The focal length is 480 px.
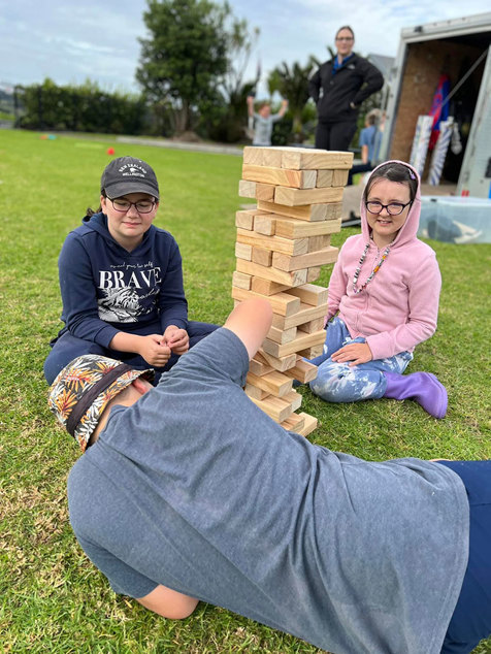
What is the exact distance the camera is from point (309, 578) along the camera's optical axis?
113cm

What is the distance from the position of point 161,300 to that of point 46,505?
1.25 metres

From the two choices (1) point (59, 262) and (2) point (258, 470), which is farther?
(1) point (59, 262)

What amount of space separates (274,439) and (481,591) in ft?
1.98

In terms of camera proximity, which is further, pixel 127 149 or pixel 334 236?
pixel 127 149

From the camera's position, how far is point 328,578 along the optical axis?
111 centimetres

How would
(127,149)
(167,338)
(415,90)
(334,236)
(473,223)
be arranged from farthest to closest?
(127,149) → (415,90) → (473,223) → (334,236) → (167,338)

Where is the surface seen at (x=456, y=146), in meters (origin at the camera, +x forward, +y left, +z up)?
(9.28, -4.10, 3.50)

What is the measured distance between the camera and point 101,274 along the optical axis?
2410 mm

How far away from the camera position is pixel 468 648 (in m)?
1.24

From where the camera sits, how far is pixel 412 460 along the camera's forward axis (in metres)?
1.45

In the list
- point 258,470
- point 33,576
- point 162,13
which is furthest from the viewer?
point 162,13

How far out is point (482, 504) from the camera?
1.23 metres

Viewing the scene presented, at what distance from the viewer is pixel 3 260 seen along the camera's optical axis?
14.2ft

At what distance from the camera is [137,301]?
2584 mm

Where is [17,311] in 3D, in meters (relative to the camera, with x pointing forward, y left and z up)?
(3.39, 1.62, 0.11)

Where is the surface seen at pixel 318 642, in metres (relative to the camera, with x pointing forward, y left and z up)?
(1.25, -0.19, -0.83)

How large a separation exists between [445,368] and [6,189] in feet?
23.1

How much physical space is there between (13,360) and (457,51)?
35.5 feet

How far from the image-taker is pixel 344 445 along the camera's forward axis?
236 centimetres

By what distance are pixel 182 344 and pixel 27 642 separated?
124 cm

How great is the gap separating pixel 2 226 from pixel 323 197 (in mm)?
4656

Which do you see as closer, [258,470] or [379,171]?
[258,470]
